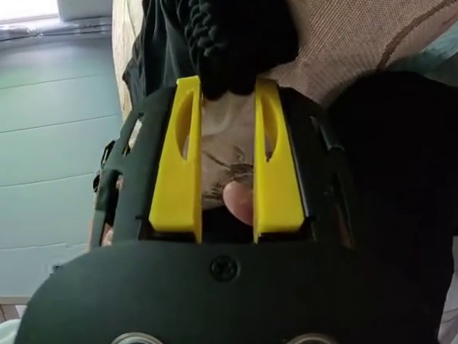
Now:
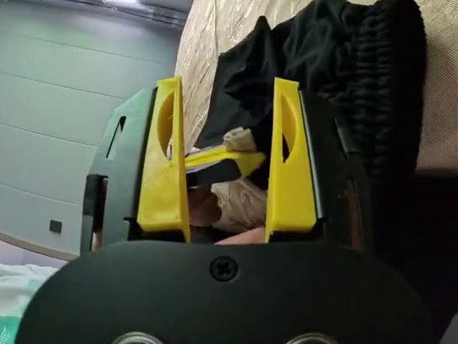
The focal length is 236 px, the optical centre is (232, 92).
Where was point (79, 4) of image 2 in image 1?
[5, 43]
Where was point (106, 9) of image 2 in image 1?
[33, 39]
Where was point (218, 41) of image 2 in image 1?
[134, 25]
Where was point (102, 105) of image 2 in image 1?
[60, 135]
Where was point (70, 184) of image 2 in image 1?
[57, 225]
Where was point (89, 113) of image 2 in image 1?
[50, 148]
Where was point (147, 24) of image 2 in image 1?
[77, 39]
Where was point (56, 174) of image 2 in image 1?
[40, 219]
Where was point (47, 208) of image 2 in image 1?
[46, 256]
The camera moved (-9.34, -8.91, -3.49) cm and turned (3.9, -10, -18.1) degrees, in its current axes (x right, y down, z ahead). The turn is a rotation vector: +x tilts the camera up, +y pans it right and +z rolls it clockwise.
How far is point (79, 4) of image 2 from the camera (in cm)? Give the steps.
Same point in image 1: (5, 43)
Lens distortion: too large to triangulate
Estimated depth ~ 326.9 cm
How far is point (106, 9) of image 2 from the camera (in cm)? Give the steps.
Same point in image 1: (33, 39)
Lens distortion: too large to triangulate
Estimated depth ~ 347.0 cm
